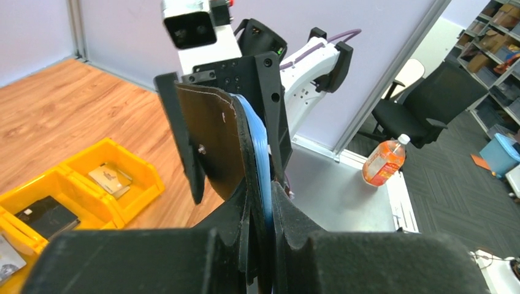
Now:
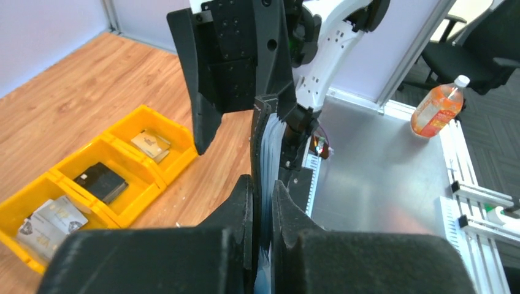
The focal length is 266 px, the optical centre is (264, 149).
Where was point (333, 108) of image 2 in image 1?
[295, 153]
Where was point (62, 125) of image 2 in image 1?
[7, 151]
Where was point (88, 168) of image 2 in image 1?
[35, 202]
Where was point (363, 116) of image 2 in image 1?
[321, 163]
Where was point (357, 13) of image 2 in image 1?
[321, 77]
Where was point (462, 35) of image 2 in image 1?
[401, 96]
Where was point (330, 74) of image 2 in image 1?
[295, 125]
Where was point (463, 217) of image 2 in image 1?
hidden
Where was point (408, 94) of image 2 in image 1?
[359, 142]
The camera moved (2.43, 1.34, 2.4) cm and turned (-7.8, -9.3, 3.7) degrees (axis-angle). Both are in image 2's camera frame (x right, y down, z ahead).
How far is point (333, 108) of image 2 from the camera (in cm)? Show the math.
Same point in image 1: (295, 153)
Lens distortion: small
Corrected for the turn = (295, 153) rotated by (7.8, 9.3, -3.7) degrees = (339, 113)
Shift in x = 339 - 333 = 6 px, too small to triangulate
Depth: about 87.8 cm
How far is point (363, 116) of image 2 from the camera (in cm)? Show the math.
Same point in image 1: (321, 163)
Lens distortion: small
Corrected for the turn = (321, 163) rotated by (7.8, 9.3, -3.7) degrees = (368, 121)
Shift in x = 368 - 363 = 5 px, too small to triangulate
Depth: about 87.6 cm
